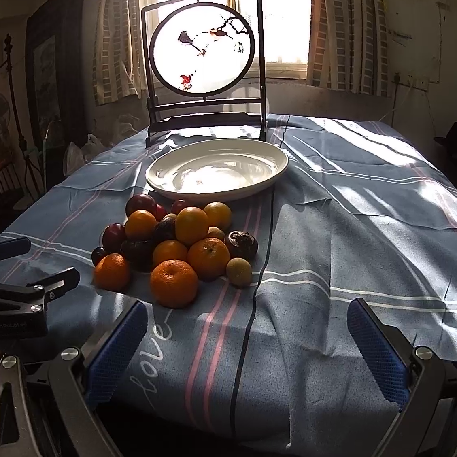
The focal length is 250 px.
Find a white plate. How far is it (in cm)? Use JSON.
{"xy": [223, 170], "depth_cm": 46.7}
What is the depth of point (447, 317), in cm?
18.7
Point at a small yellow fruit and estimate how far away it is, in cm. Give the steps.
Position in the image: (239, 270)
Opposite edges: (239, 258), (239, 287)
Apparent span = 287 - 258 = 29 px
Real span ~ 2.9 cm
Distance from the camera = focal length * real span / apparent span = 250 * 2.9 / 29 = 25.0 cm
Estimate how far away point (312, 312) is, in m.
0.196
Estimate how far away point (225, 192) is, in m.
0.339
